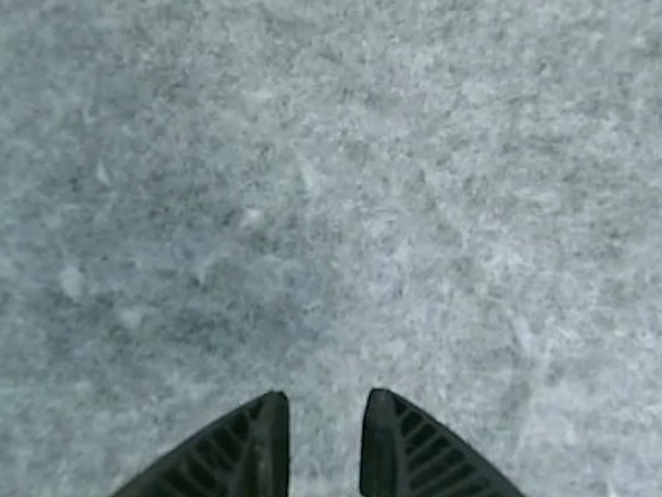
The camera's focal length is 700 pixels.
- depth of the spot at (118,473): 16.0cm
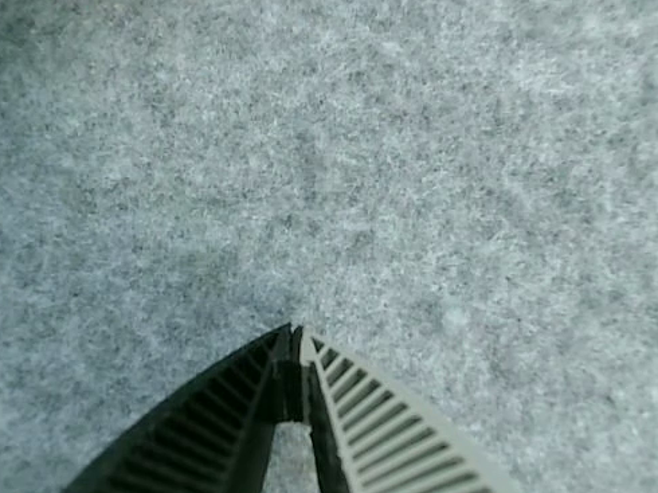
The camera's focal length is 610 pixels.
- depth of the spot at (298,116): 14.2cm
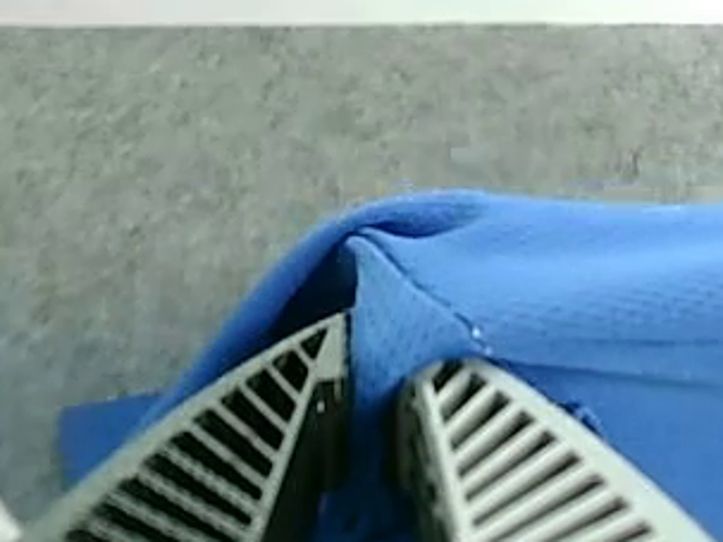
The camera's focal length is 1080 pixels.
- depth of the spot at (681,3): 52.2cm
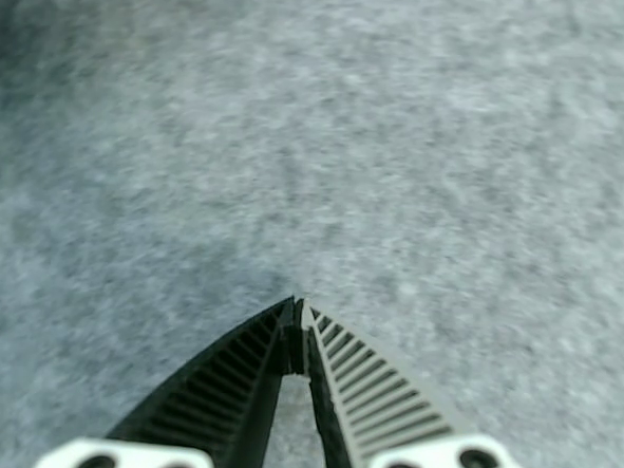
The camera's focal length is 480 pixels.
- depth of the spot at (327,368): 9.9cm
